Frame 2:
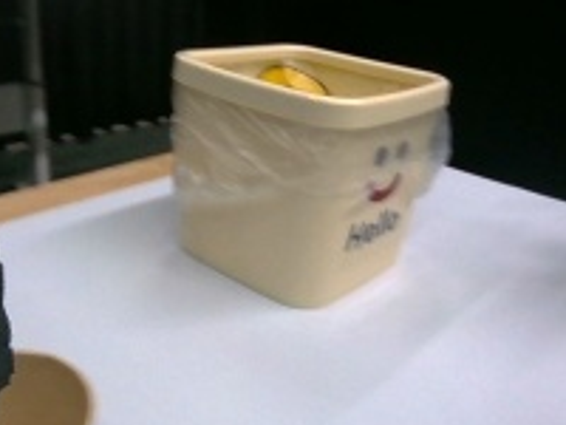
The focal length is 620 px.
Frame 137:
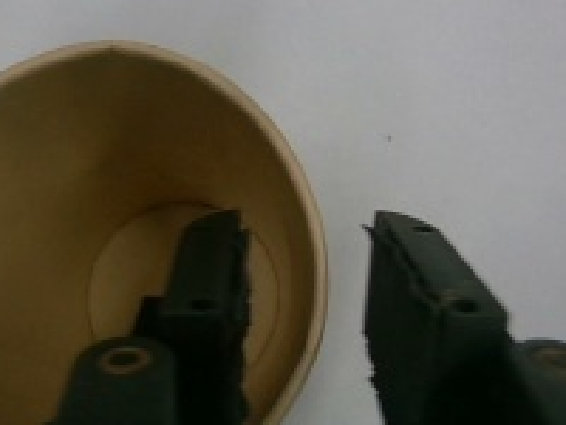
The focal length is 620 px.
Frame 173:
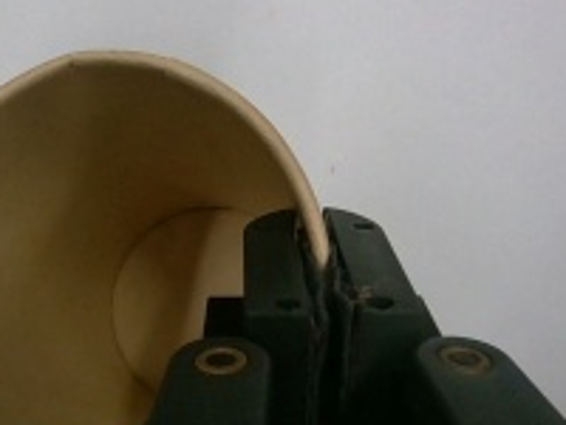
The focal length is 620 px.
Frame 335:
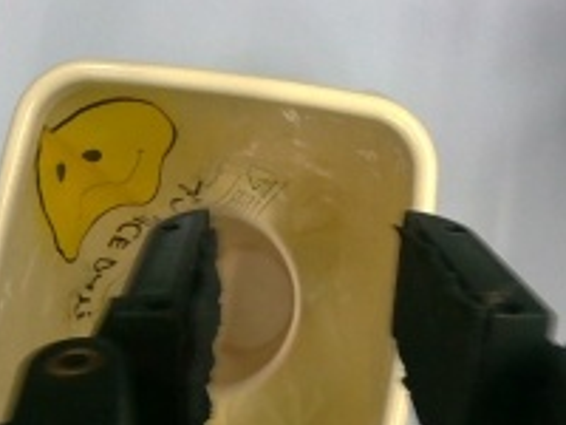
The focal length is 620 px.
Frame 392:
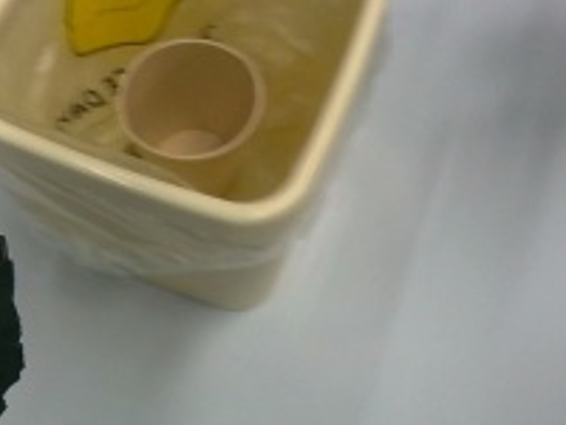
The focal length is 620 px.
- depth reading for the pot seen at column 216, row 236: 9.5 inches
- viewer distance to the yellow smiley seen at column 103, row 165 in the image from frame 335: 10.4 inches
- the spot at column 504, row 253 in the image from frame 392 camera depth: 15.4 inches
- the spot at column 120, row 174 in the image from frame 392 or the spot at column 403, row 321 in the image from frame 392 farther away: The spot at column 403, row 321 in the image from frame 392
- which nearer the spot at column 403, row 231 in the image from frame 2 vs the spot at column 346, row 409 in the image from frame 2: The spot at column 346, row 409 in the image from frame 2
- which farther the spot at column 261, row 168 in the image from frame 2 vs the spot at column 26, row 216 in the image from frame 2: The spot at column 26, row 216 in the image from frame 2
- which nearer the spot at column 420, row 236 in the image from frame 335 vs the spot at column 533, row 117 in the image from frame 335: The spot at column 420, row 236 in the image from frame 335
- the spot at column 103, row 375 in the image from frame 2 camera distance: 13.4 inches
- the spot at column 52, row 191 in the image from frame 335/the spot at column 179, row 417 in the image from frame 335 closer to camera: The spot at column 179, row 417 in the image from frame 335
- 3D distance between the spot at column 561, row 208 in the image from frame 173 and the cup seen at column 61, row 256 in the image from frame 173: 6.3 inches
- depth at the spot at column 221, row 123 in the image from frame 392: 15.2 inches
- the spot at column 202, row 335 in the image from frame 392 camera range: 14.0 inches
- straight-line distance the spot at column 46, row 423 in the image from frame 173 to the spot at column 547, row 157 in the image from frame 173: 6.9 inches
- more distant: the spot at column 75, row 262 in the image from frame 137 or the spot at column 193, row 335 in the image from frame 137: The spot at column 75, row 262 in the image from frame 137
